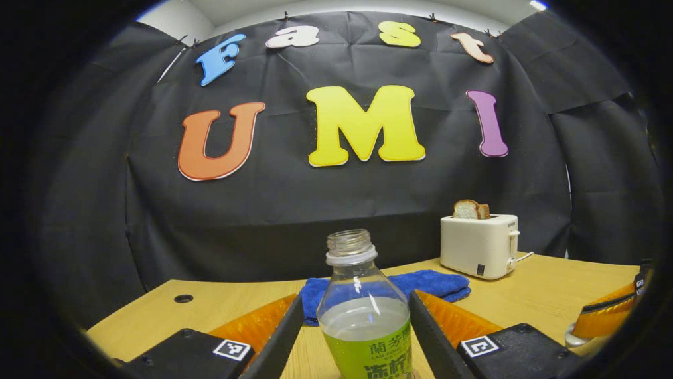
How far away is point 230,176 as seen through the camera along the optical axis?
53.2 cm

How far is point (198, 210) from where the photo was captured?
50.3 centimetres

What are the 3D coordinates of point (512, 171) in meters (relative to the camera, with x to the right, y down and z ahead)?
(0.626, -0.095, 0.568)

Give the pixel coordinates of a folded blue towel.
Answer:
[423,285]

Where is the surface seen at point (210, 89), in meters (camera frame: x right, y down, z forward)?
(-0.465, -0.424, 0.595)

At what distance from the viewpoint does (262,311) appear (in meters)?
0.109

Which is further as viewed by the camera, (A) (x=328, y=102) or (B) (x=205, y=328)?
(A) (x=328, y=102)

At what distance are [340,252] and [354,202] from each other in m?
0.406

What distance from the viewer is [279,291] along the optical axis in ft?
1.443

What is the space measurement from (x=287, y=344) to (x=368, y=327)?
0.050m

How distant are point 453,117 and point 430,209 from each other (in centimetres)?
36.4

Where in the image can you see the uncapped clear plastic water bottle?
(367, 325)

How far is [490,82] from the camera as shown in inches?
24.29

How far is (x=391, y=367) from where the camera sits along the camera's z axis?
0.299 ft

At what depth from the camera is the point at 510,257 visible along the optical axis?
1.099 ft

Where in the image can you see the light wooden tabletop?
(545, 299)

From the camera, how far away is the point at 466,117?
591 millimetres

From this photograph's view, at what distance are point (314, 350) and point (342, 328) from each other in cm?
18.9

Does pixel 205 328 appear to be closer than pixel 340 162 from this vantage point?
Yes

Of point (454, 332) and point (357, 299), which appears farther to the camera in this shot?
point (357, 299)

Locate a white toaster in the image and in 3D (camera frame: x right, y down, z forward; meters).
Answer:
(479, 245), at (0.316, 0.135, 0.377)
